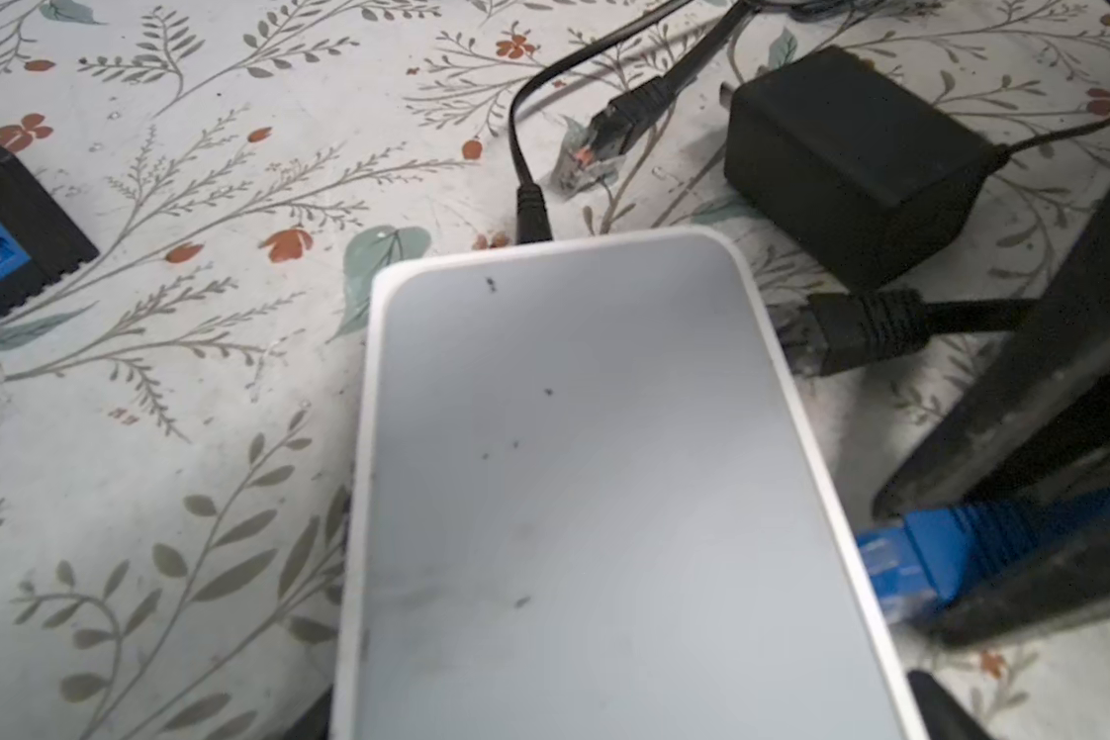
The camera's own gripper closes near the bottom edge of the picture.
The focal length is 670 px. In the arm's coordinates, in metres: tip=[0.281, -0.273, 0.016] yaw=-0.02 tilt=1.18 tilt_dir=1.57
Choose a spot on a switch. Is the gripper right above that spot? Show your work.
Switch: pixel (605, 561)
Going straight down, the gripper lands at: (626, 720)
Error right in the picture ≈ -0.001 m
Error up in the picture ≈ 0.014 m
Picture right, in the arm's axes = (cos(yaw), sin(yaw)) = (cos(-0.02), sin(-0.02)) = (1.000, -0.020)
Picture up, in the arm's axes = (-sin(yaw), cos(yaw)) = (0.020, 1.000)
Move = error right × picture right + error up × picture up = -0.001 × (1.000, -0.020) + 0.014 × (0.020, 1.000) = (-0.001, 0.014) m
Goal = tip + move = (0.281, -0.273) + (-0.001, 0.014) = (0.280, -0.259) m
Length of the move = √((-0.001)² + 0.014²) = 0.014 m
Lined up (within 0.02 m)? 0.014 < 0.02, so yes
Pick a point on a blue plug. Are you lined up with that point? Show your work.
Blue plug: pixel (947, 542)
Going straight down, the gripper lands at: (626, 720)
Error right in the picture ≈ 0.049 m
Error up in the picture ≈ 0.020 m
Picture right, in the arm's axes = (cos(yaw), sin(yaw)) = (cos(-0.02), sin(-0.02)) = (1.000, -0.020)
Picture up, in the arm's axes = (-sin(yaw), cos(yaw)) = (0.020, 1.000)
Move = error right × picture right + error up × picture up = 0.049 × (1.000, -0.020) + 0.020 × (0.020, 1.000) = (0.049, 0.019) m
Goal = tip + move = (0.281, -0.273) + (0.049, 0.019) = (0.330, -0.254) m
Length of the move = √(0.049² + 0.019²) = 0.053 m
Lined up (within 0.02 m)? 0.053 ≥ 0.02, so no
